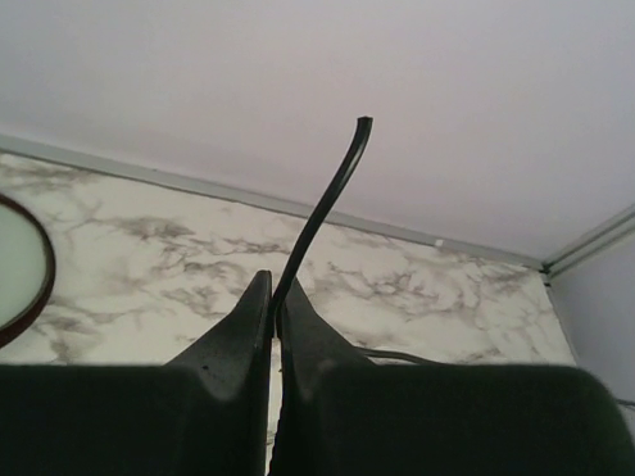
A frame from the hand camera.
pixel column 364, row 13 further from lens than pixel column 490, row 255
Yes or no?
no

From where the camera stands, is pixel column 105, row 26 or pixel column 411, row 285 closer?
pixel column 105, row 26

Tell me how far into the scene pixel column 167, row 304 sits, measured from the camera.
about 58.4 cm

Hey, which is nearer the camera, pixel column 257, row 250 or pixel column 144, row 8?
pixel column 144, row 8

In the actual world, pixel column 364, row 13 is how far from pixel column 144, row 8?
about 23.3 cm

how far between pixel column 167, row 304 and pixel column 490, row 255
about 61.0 cm

